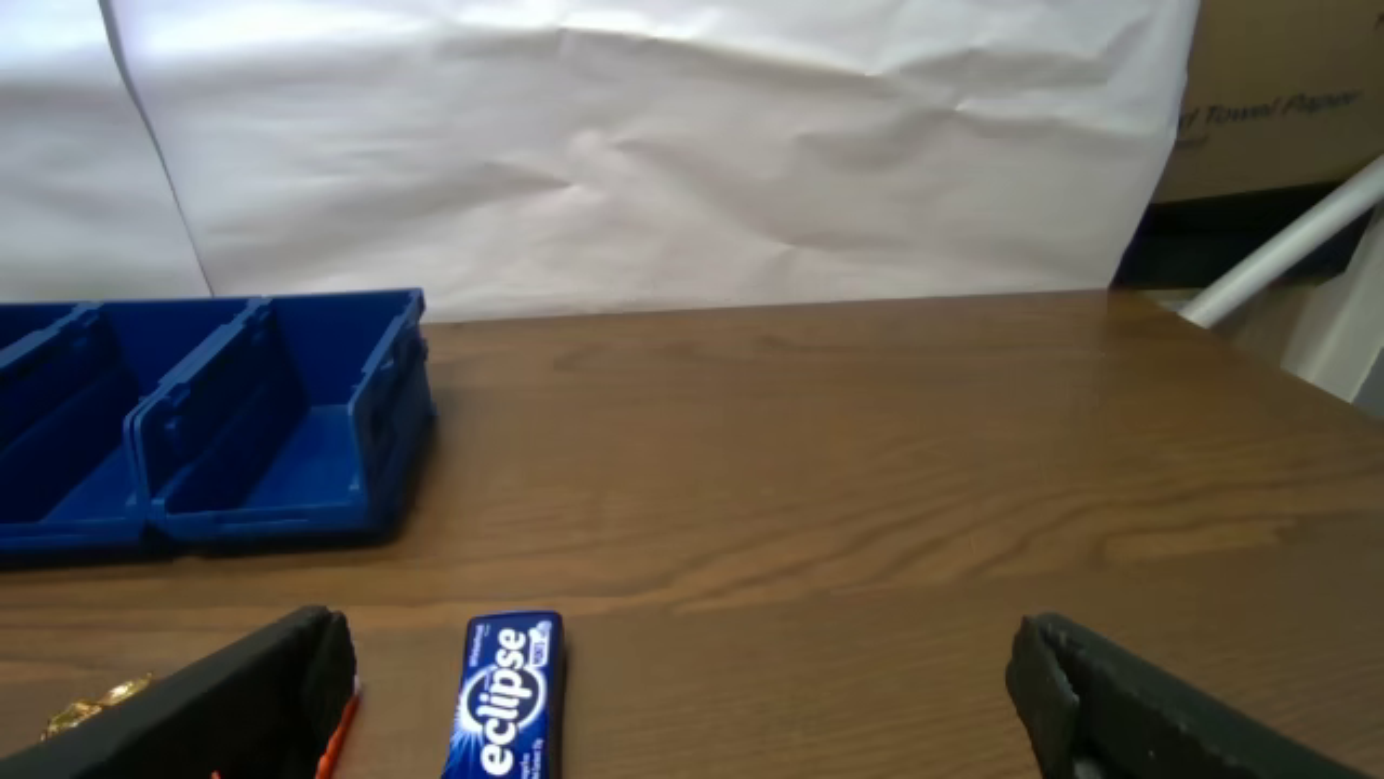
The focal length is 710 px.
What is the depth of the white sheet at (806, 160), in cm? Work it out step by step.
Physical span ≈ 79.6 cm
Endpoints: (169, 160), (1164, 160)
Apparent span = 1164 - 169 = 995 px
Depth = focal length × physical span / apparent span = 710 × 79.6 / 995 = 56.8 cm
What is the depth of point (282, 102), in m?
0.499
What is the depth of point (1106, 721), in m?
0.079
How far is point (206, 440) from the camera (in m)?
0.364
